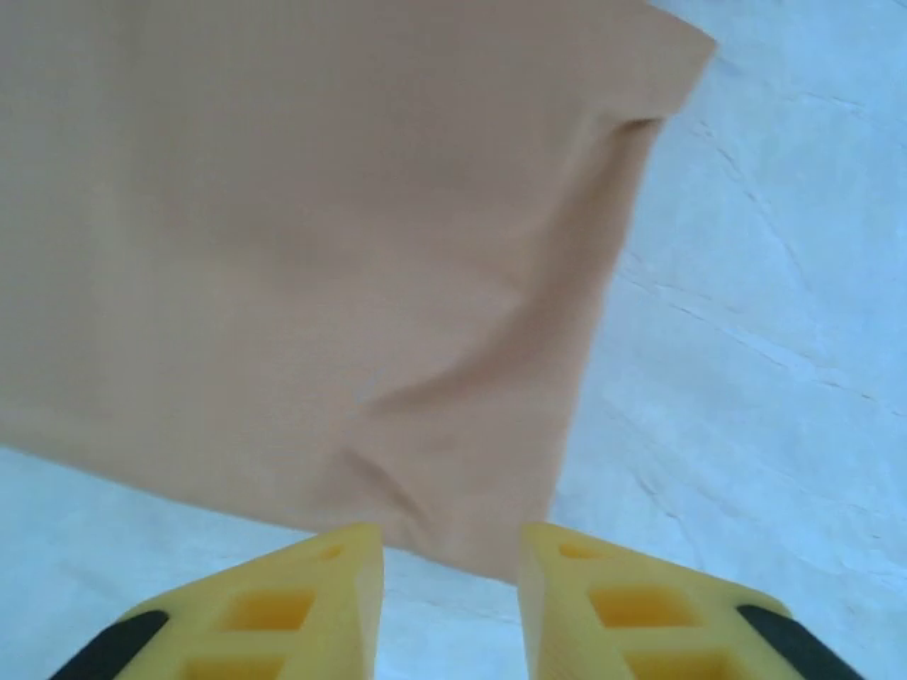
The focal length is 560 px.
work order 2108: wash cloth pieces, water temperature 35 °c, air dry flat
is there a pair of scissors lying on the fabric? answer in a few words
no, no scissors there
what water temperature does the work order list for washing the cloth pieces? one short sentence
the work order lists a water temperature of 35 °c.
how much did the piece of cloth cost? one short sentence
i can't tell the cloth's price from a photo.
Which way and how far, horizontally and vertically, to line the fingers up with the spot at pixel (x=311, y=240)? [inches] Round it.
2 left; 1 up
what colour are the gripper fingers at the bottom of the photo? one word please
yellow
Would a 7 inches advance of the TCP along its approach vector fall short of the spot at pixel (x=311, y=240)? Reply YES or NO.
NO
